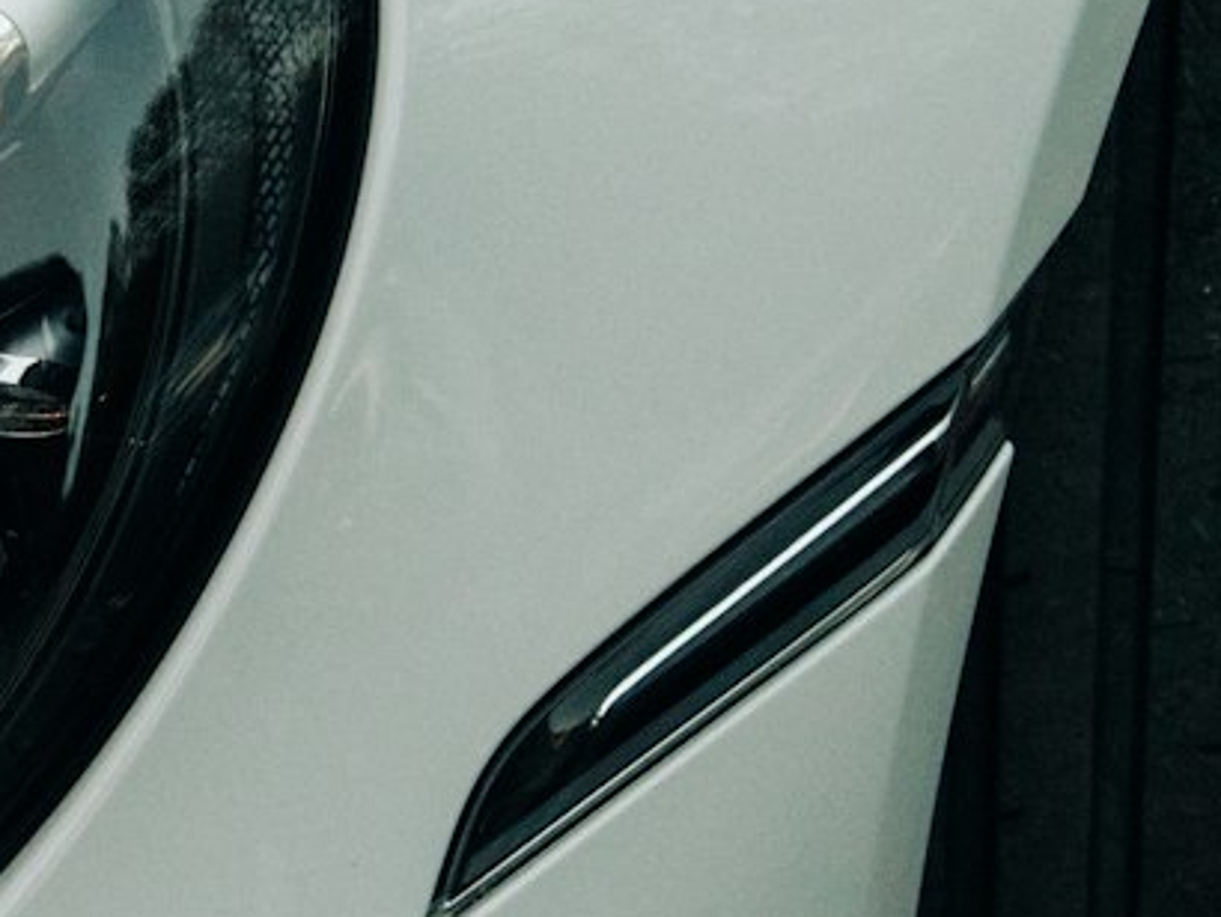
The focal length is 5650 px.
Is the black plastic trim piece at (x=728, y=620) more remote from the camera than the point at (x=1213, y=629)? (Y/N) N
Depth of the point at (x=862, y=215) from the viewer, in millimeters? Number only. 1084
Please report the distance between the lens and the point at (x=519, y=769). Report lengths in millimeters. Number only. 1064
Depth estimate for the point at (x=69, y=623), please. Report lengths in millimeters. Number only. 1040
Could you work out the distance between the black plastic trim piece at (x=728, y=620) and the point at (x=862, y=215), in millimeters? Number only. 82
how far between the point at (x=69, y=623) and the point at (x=1213, y=629)
Report lengths in millimeters. Number only. 357
